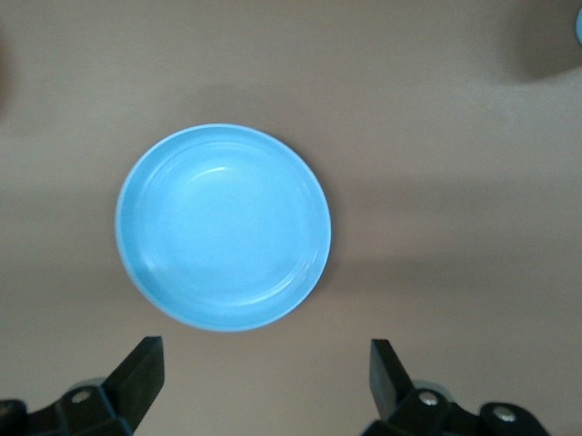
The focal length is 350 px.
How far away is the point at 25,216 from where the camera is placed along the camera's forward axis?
349 millimetres

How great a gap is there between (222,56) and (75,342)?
33.5 cm

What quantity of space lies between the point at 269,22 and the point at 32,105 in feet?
0.768

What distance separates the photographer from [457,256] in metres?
0.352

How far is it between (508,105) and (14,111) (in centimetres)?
46.1

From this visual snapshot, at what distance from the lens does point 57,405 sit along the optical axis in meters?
0.102

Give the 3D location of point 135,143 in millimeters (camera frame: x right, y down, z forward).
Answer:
(-150, -73, 333)

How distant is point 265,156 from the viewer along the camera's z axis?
0.322 metres

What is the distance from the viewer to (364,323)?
368 millimetres

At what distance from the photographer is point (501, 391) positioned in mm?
383

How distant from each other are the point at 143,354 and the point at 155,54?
0.281 m

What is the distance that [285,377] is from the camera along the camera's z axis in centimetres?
38.3

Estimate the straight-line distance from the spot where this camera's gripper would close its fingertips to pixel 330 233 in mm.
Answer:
188

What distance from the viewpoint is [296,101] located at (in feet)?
1.059

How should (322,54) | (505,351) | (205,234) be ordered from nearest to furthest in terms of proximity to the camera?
(322,54) < (205,234) < (505,351)

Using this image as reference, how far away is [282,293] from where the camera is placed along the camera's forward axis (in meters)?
0.348

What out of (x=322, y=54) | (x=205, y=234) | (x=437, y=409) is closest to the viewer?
(x=437, y=409)

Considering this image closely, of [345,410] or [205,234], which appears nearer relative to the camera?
[205,234]

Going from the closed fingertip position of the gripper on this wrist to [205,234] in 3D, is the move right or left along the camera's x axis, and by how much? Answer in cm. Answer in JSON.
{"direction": "left", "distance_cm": 7.5}

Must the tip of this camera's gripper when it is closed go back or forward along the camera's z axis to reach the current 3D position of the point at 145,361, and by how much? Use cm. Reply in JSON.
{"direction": "back", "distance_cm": 3.2}

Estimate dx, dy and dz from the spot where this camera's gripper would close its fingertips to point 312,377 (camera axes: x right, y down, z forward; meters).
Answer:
(0.032, 0.113, 0.218)

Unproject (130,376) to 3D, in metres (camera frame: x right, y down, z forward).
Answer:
(-0.055, 0.054, 0.119)

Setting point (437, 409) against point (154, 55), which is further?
point (154, 55)

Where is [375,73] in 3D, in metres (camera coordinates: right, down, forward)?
(0.074, -0.132, 0.316)

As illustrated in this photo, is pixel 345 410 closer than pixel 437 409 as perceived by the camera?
No

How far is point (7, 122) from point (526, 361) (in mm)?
578

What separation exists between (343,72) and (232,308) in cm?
24.9
